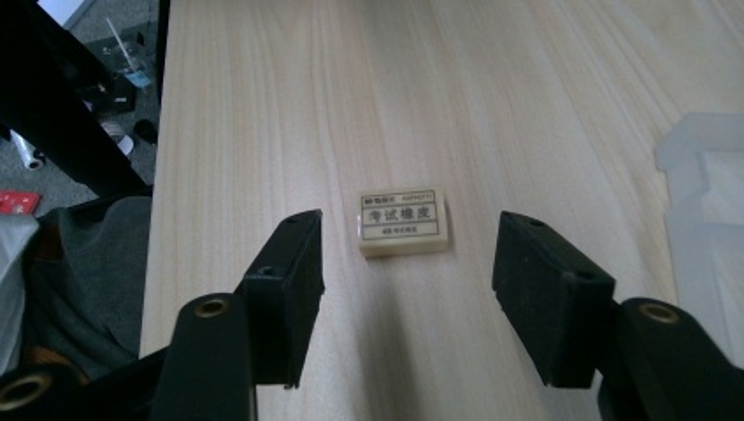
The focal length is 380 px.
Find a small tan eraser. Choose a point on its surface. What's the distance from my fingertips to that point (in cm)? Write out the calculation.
Where the fingertips would meet: pixel (401, 232), depth ≈ 11.2 cm
Small tan eraser: pixel (400, 218), depth ≈ 13.8 cm
Forward = object depth - fingertip depth = 13.8 - 11.2 = 2.6 cm
Right of the fingertips ≈ 0.2 cm
Down from the fingertips ≈ -0.4 cm
Total distance = √(forward² + right² + down²) = √(2.6² + 0.2² + (-0.4)²) = 2.6 cm
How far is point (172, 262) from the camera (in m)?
0.16
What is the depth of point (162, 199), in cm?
16.9
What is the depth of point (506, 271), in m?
0.10
